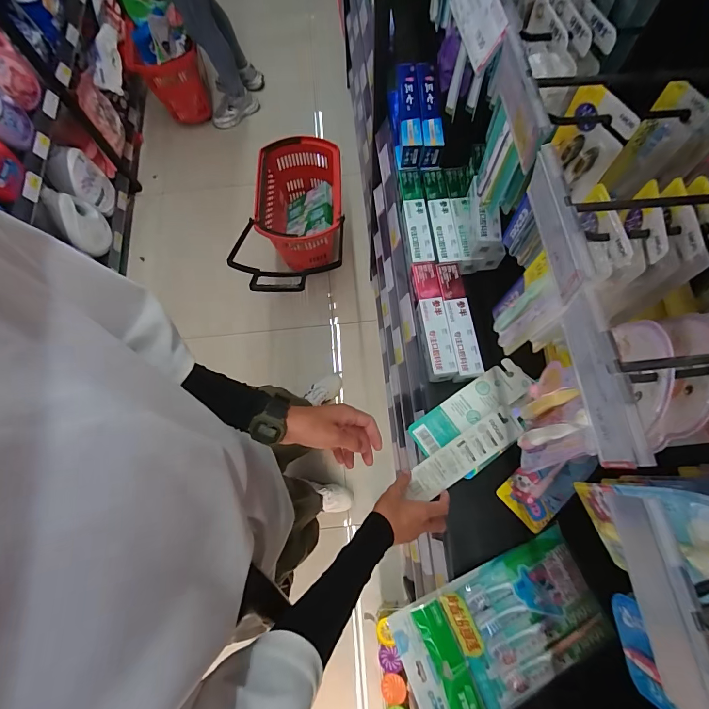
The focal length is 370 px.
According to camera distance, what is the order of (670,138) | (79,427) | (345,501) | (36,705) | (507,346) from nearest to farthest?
(36,705) → (79,427) → (670,138) → (507,346) → (345,501)

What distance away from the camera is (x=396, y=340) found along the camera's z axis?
966 mm

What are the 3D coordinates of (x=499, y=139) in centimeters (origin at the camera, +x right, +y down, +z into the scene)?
(17.8, -26.2, 44.9)

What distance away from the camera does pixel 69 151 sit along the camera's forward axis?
1.390 meters

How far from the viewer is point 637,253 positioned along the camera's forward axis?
0.283 metres

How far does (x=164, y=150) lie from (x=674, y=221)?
2165mm

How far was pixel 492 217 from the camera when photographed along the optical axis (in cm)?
67.0

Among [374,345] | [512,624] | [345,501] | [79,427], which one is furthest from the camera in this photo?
[374,345]

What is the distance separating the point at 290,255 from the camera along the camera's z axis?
1462mm

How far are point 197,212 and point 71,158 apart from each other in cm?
50.4

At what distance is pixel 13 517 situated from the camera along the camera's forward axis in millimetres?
174

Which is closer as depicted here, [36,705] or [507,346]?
[36,705]

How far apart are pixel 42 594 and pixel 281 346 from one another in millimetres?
1425

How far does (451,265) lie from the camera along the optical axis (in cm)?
71.1

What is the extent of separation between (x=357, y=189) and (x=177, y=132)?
3.060ft

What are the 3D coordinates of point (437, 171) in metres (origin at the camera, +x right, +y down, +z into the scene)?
(0.175, -0.387, 0.779)

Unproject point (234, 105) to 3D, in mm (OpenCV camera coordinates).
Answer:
(-598, -1239, 1830)

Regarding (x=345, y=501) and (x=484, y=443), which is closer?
(x=484, y=443)

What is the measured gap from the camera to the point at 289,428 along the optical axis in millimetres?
447

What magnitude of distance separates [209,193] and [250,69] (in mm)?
672

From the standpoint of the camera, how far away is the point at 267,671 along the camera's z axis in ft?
1.117

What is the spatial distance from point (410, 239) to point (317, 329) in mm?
878

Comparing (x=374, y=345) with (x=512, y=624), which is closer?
(x=512, y=624)
